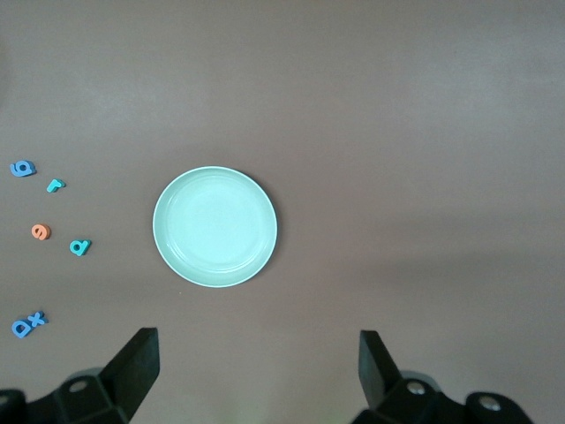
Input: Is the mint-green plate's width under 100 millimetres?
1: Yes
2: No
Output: 2
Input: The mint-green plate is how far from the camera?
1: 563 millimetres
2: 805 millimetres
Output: 1
